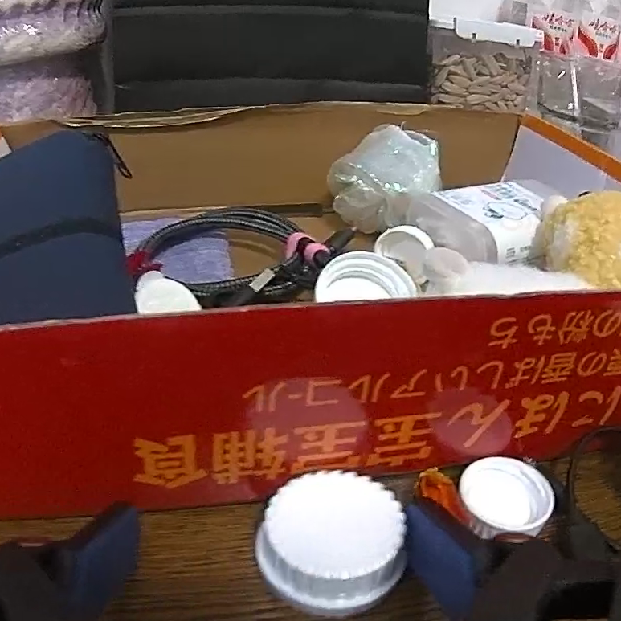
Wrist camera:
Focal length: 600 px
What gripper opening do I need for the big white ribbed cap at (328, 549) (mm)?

Best guess: 40 millimeters.

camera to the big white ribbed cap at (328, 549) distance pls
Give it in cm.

Its depth is about 15 centimeters.

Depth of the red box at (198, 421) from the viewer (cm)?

I'd estimate 15 centimeters.

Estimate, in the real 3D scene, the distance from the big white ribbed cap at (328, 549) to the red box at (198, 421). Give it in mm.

Approximately 47 millimeters.

